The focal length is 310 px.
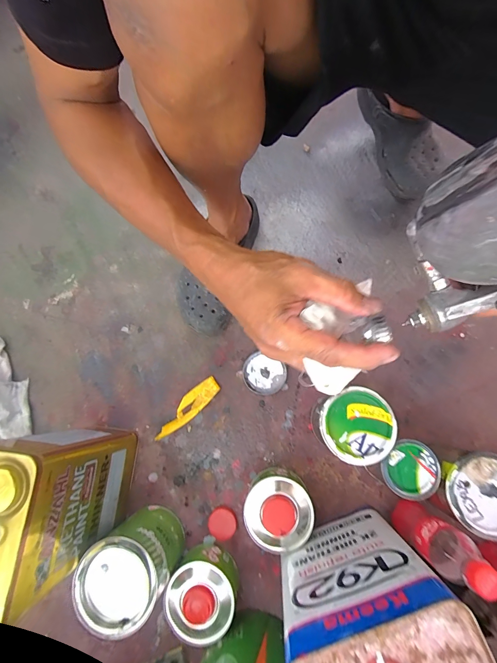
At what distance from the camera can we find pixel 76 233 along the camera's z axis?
2.180ft

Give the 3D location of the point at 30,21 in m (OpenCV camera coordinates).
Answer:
(-0.158, -0.223, 0.226)

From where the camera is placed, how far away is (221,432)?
555 mm

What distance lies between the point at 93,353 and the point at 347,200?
1.921 ft

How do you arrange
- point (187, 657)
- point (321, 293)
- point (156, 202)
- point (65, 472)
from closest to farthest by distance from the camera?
point (321, 293), point (156, 202), point (65, 472), point (187, 657)

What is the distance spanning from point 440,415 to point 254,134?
20.07 inches

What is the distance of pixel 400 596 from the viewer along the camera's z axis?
294mm

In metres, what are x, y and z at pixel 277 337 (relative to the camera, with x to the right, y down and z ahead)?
(0.022, 0.004, 0.237)

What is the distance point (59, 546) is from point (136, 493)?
184mm

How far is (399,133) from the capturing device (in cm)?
57.5

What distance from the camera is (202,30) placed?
170 millimetres

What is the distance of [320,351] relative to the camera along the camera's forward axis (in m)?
0.228

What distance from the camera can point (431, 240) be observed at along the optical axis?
0.176 metres

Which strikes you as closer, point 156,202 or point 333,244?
point 156,202

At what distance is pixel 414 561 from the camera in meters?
0.332

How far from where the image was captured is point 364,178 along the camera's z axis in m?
0.636

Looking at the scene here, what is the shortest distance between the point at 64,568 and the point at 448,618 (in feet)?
1.372

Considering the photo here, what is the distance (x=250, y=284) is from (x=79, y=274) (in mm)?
528

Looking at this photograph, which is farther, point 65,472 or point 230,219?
point 230,219

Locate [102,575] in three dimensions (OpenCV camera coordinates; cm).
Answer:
(-19.0, 31.8, 40.9)

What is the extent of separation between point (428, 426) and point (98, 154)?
1.947ft

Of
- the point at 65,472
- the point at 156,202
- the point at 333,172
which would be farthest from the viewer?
the point at 333,172

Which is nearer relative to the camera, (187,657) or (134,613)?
(134,613)
